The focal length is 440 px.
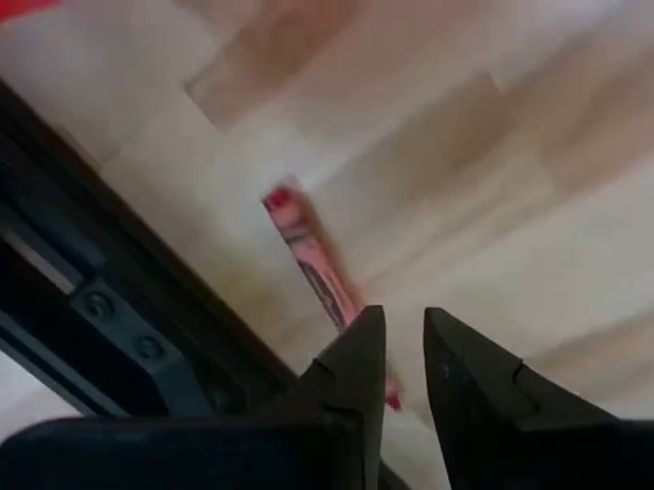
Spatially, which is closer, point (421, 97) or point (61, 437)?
point (61, 437)

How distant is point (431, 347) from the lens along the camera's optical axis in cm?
9.3

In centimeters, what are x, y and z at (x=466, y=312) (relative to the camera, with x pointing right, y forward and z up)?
(4.5, 13.8, -2.2)

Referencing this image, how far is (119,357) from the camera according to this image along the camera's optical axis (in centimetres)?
16.3

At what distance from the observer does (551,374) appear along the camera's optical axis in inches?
5.58

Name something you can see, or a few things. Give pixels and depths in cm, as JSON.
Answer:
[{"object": "red crayon", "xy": [311, 259], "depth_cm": 14.1}, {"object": "black frame rail", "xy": [89, 306], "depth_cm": 14.4}]

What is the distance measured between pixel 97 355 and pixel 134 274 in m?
0.041

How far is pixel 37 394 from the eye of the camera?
21.7cm

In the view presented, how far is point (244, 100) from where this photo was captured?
12.2 centimetres

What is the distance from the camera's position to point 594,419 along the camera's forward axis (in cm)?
5.4

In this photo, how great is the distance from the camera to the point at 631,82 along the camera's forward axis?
96 millimetres

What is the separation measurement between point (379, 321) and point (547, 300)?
65 millimetres

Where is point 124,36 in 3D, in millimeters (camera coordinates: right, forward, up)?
(-53, 121, 55)

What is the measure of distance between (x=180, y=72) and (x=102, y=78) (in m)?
0.024

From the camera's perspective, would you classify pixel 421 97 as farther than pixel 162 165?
No

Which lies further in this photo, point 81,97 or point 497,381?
point 81,97

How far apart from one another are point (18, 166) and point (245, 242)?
0.215 ft

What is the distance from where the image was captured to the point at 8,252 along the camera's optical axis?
0.155 meters
